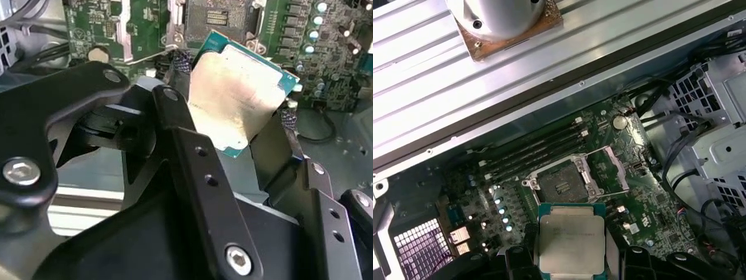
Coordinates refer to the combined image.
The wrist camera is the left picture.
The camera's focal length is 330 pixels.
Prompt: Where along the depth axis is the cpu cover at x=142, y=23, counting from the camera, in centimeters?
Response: Approximately 30.8 centimeters.

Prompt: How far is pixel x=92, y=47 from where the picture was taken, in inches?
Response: Approximately 12.8 inches.

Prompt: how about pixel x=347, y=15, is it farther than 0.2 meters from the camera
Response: Yes.

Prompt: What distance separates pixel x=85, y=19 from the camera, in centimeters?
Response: Approximately 31.0 centimeters.

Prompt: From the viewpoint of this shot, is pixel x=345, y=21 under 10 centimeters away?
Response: No.

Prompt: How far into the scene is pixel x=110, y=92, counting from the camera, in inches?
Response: Approximately 3.8 inches.

